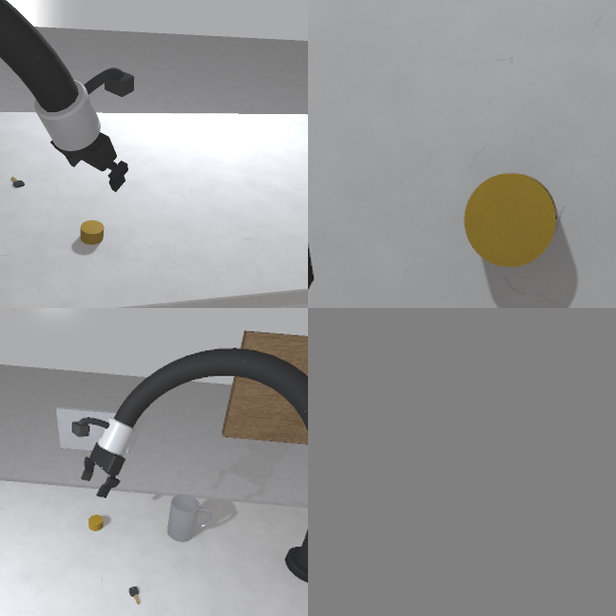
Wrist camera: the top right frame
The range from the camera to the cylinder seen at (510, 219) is 9.0 in.
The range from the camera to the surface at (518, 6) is 9.9 in.
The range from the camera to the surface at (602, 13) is 9.6 in.
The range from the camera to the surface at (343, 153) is 10.4 in.
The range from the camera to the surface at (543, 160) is 9.7 in.
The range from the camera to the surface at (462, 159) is 10.0 in.
